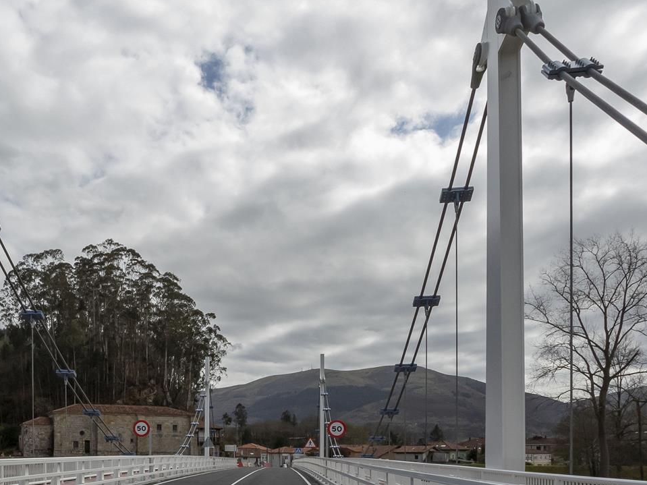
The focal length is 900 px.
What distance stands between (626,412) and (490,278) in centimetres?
4148

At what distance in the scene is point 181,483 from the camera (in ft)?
109

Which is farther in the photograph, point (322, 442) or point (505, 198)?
point (322, 442)

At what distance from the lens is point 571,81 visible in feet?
49.3

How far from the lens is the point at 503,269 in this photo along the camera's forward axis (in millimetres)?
15201

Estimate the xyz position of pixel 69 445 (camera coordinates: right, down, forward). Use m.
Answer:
(-22.29, 17.89, 77.76)

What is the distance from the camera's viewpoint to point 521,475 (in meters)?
12.8

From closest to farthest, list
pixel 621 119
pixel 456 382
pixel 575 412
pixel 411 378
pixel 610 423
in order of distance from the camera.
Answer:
pixel 621 119 < pixel 456 382 < pixel 411 378 < pixel 575 412 < pixel 610 423

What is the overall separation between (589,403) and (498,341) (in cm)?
3567

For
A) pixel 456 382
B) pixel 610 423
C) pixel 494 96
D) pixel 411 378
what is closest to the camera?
pixel 494 96

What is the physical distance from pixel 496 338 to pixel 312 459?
37319 mm

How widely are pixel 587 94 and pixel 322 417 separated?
44.3 metres

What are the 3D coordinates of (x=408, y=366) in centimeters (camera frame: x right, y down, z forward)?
(280, 418, 3116)

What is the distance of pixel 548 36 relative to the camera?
1554cm

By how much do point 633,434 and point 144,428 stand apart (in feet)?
96.2

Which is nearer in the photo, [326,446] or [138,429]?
[138,429]

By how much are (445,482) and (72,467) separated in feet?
57.0

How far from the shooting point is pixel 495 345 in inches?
601

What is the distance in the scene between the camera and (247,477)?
4596 centimetres

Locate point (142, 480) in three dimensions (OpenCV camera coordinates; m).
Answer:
(-6.85, 9.02, 33.81)

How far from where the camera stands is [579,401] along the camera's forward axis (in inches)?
1861

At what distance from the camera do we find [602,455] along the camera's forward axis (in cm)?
4525

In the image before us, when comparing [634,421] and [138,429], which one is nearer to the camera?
[138,429]
